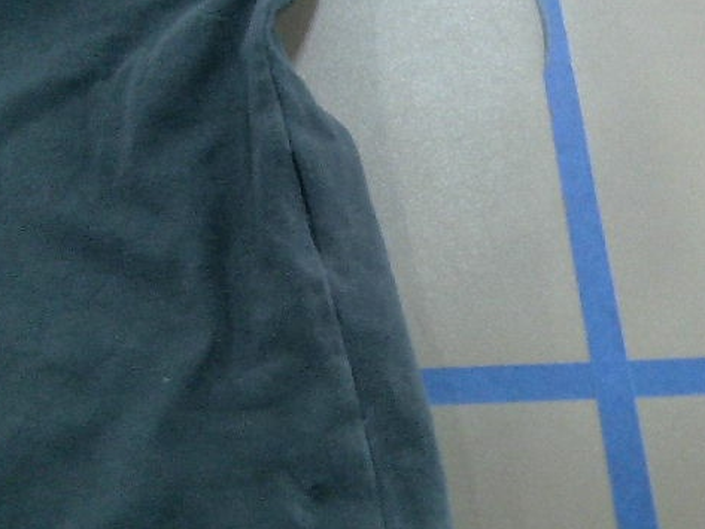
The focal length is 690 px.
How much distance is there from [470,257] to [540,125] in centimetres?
5.0

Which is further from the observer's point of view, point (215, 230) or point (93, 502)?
point (215, 230)

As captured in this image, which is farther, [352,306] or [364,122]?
[364,122]

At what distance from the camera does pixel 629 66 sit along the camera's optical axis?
0.722 feet

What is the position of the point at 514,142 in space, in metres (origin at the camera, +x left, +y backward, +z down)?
(-0.049, -0.209, -0.037)

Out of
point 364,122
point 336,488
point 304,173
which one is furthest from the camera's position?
point 364,122

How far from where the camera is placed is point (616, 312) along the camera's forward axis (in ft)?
0.61

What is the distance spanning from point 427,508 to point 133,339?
8.7 centimetres

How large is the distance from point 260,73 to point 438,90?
2.23 inches

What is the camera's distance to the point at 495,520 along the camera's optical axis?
0.17m

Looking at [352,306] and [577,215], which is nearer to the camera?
[352,306]

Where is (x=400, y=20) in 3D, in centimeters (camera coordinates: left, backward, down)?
(-1.6, -22.9, -8.1)

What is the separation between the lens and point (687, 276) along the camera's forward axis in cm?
19.1

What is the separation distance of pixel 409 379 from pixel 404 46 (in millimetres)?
113

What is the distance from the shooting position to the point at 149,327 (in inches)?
7.25

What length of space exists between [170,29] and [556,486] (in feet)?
0.58

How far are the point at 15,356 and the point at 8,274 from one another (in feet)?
0.08

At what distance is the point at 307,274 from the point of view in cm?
17.9

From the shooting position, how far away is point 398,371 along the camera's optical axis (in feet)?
0.56

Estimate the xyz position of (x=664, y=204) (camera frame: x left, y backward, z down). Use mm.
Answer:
(-91, -200, -17)

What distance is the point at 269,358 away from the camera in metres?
0.18

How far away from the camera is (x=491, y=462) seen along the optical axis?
0.17 meters

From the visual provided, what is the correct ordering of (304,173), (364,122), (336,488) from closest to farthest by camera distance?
(336,488) → (304,173) → (364,122)
